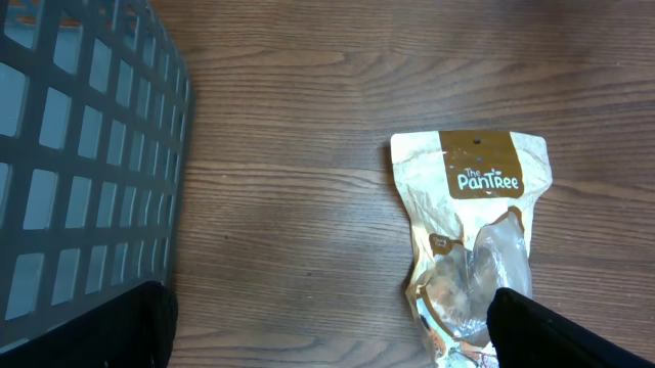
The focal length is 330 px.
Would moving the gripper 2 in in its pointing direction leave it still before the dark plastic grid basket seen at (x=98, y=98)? Yes.
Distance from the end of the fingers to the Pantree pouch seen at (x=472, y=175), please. 22.6 cm.
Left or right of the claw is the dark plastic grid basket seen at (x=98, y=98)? Left.
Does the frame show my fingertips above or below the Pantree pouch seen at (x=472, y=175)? Below.
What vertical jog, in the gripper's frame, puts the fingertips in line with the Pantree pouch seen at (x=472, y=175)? 4.4 cm down.
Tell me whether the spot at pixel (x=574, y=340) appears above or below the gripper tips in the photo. Below.
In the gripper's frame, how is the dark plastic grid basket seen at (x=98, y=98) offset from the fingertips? 12.3 cm to the left; 3.6 cm up; 10.8 cm forward.
